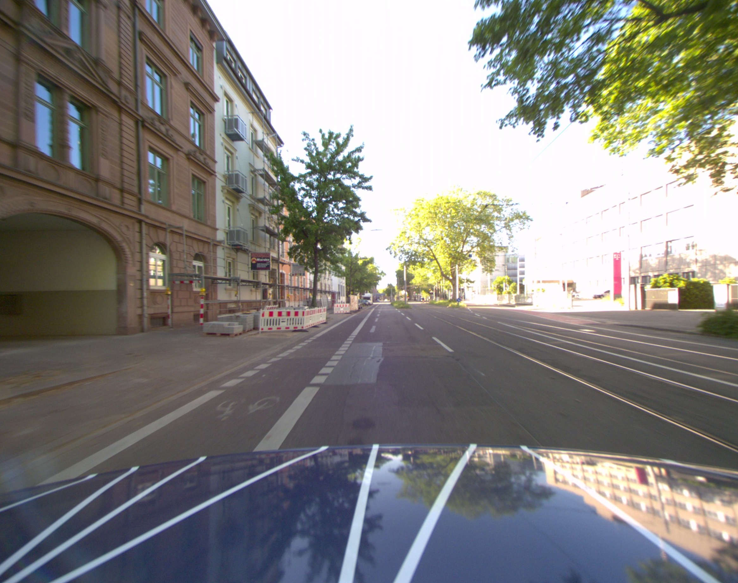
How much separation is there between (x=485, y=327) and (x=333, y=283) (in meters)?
44.0

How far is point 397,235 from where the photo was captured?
167 ft

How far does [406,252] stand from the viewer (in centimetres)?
5243

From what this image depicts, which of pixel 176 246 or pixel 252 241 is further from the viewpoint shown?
pixel 252 241

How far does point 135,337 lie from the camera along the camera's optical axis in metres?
11.0

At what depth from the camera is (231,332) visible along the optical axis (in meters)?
11.2

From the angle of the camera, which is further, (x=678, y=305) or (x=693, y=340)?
(x=678, y=305)

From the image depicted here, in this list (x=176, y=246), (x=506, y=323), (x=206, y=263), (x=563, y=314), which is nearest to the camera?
(x=176, y=246)

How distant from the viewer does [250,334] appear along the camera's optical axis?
1265cm

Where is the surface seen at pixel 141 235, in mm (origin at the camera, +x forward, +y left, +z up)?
(11508, 8764, 2145)

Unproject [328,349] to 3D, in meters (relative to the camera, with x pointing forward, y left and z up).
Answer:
(9.67, 1.33, -1.97)

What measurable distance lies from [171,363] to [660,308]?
3181 cm

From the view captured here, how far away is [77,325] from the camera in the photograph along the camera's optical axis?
35.4 ft

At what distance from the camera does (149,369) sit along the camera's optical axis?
6823mm

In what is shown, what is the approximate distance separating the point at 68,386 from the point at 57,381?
1.56 feet

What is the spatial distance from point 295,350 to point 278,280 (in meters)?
16.7

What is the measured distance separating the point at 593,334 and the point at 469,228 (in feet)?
143

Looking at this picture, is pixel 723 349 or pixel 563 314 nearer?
pixel 723 349

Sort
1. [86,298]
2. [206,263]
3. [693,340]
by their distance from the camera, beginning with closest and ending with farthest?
[693,340], [86,298], [206,263]

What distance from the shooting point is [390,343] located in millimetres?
9581

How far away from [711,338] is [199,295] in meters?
20.7

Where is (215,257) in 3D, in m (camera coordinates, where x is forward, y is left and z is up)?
(16.44, 8.49, 1.89)

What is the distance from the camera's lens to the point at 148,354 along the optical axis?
8390 mm
